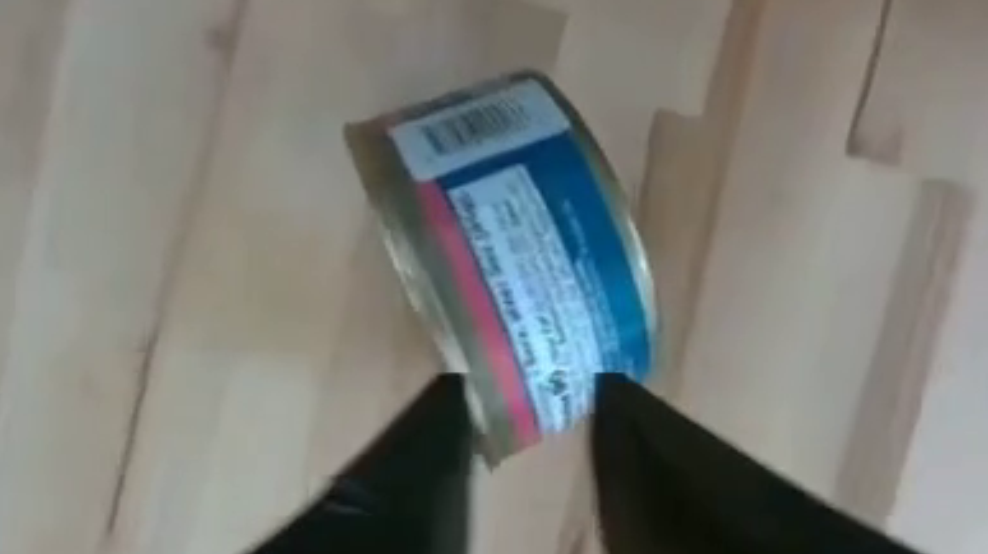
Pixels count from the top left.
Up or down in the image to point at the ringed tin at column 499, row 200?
Up.
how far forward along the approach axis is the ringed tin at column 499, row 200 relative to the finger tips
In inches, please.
2 inches.
